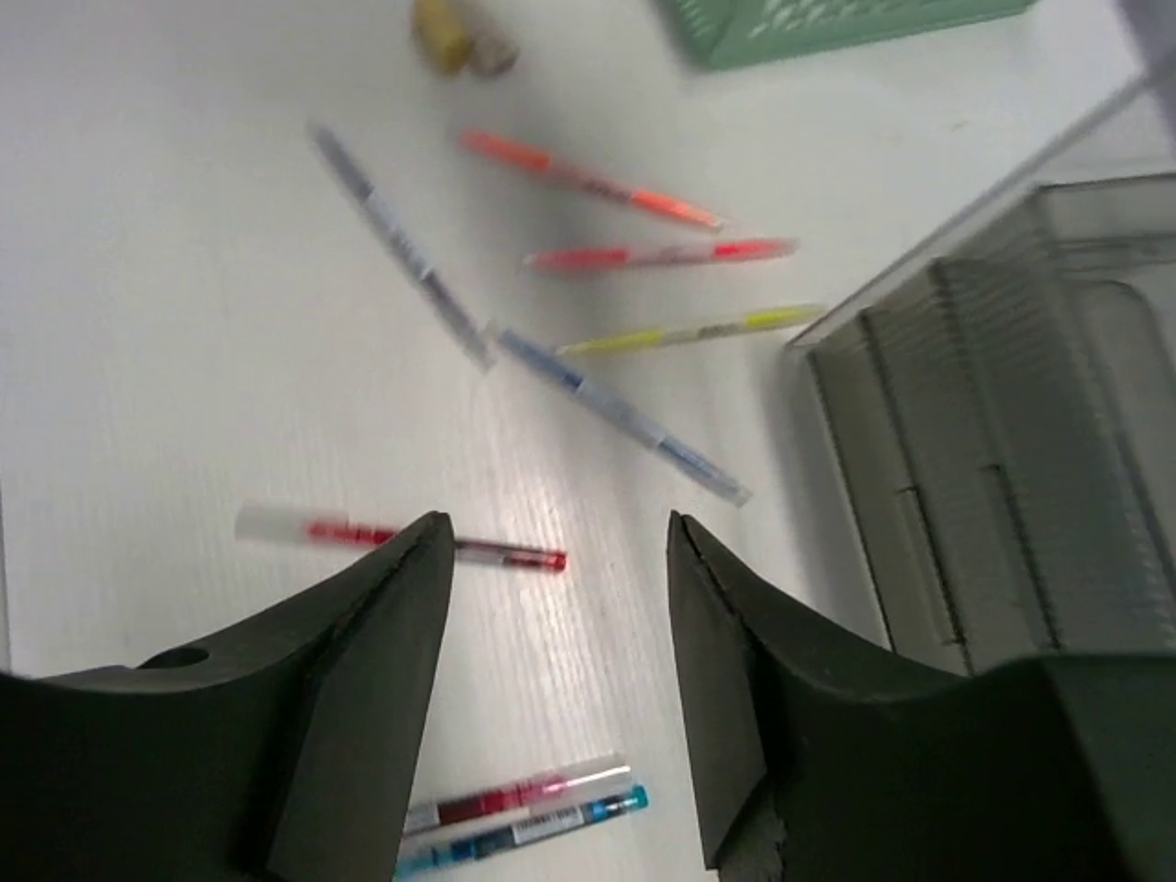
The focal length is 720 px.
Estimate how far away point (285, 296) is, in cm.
33.5
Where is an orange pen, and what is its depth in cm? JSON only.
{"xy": [541, 164], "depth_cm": 37.6}
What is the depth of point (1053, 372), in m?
0.230
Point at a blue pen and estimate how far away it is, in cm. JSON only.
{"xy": [594, 395], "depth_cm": 35.4}
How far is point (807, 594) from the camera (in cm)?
35.8
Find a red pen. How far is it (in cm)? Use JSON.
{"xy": [754, 248], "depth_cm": 39.4}
